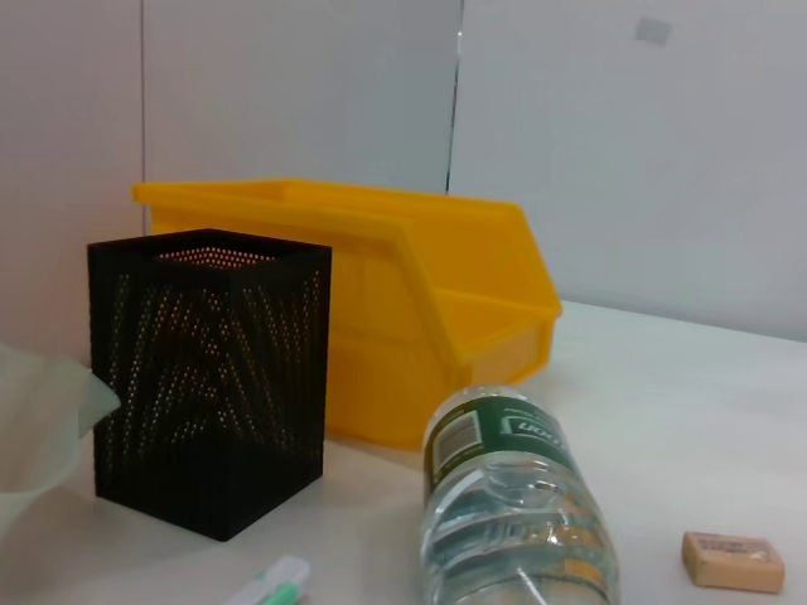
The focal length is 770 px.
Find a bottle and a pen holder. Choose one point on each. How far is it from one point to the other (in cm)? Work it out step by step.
Bottle: pixel (513, 528), depth ≈ 22.0 cm
Pen holder: pixel (208, 320), depth ≈ 28.7 cm
Offset in the image plane ≈ 11.8 cm
Depth offset = 28.7 - 22.0 = 6.7 cm
Total distance = √(offset in the image plane² + depth offset²) = √(11.8² + 6.7²) = 13.6 cm
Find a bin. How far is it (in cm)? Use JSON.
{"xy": [455, 252], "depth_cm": 48.6}
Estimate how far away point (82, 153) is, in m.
0.471
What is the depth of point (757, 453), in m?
0.428
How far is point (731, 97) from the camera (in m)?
0.697
